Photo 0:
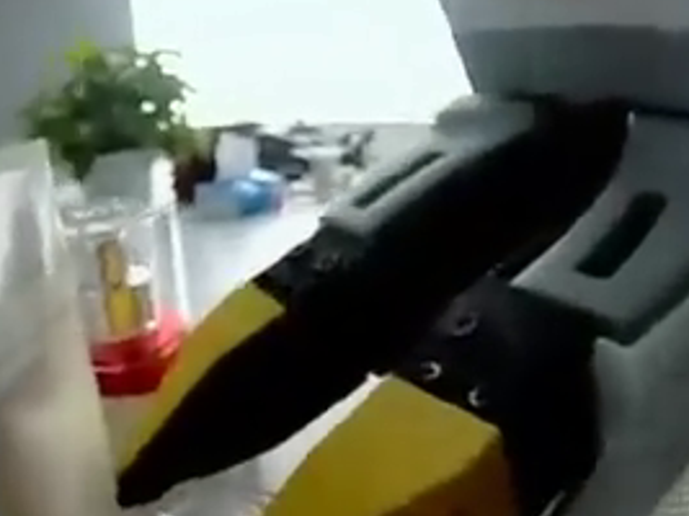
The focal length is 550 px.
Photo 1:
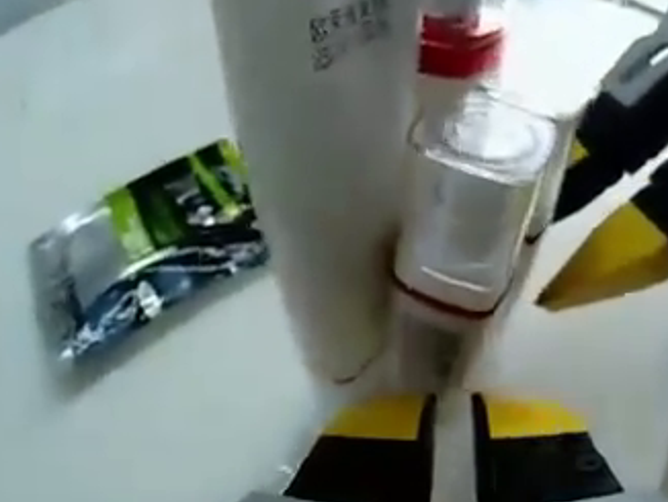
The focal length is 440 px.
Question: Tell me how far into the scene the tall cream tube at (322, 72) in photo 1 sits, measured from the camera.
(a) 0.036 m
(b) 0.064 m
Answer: (b) 0.064 m

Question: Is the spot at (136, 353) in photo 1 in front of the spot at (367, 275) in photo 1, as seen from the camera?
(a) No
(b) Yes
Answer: (a) No

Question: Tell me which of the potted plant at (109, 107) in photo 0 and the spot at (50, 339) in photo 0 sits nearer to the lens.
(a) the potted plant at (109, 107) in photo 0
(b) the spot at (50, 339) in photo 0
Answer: (b) the spot at (50, 339) in photo 0

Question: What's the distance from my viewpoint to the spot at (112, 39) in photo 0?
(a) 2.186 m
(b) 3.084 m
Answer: (a) 2.186 m

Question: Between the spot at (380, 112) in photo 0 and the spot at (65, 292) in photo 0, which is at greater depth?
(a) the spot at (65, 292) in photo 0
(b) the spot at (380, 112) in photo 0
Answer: (b) the spot at (380, 112) in photo 0

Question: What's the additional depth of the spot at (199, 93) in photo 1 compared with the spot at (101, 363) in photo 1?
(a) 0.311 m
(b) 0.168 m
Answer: (b) 0.168 m

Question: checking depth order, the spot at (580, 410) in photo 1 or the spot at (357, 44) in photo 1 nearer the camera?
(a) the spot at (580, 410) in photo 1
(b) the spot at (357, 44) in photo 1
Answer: (b) the spot at (357, 44) in photo 1

